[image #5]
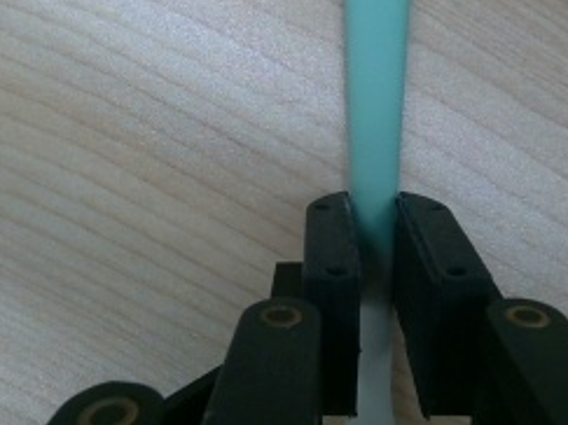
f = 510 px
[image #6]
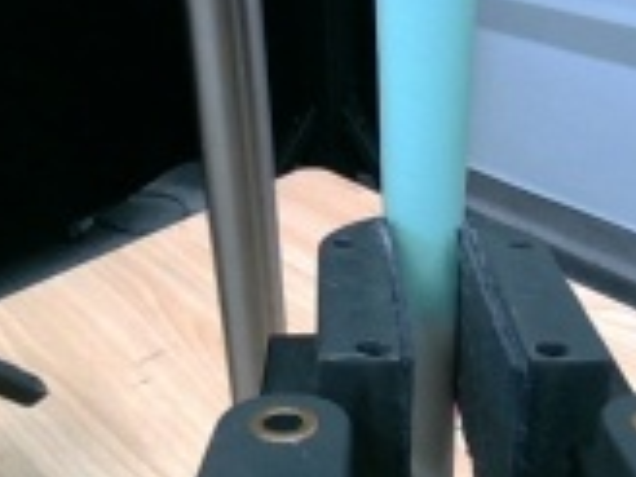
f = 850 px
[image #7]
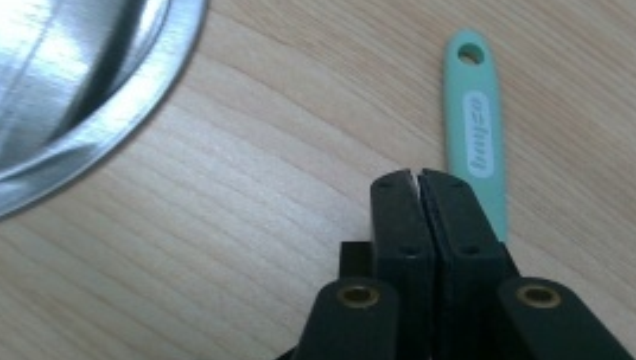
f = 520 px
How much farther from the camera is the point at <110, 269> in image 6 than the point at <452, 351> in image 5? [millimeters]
629
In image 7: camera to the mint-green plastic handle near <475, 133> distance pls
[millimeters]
133
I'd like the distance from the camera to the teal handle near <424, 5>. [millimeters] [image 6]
85
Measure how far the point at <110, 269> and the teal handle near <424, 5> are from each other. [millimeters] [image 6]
645
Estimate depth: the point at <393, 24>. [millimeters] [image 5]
84
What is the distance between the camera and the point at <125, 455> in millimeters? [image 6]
522
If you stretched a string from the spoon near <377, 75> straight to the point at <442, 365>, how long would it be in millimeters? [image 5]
49
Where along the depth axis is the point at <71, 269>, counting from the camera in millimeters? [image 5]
116
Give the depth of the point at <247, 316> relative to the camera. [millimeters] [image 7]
124
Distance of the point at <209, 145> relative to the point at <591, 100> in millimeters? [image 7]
108
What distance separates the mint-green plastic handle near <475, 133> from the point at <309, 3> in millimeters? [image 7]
61
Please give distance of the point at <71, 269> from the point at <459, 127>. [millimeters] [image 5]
90
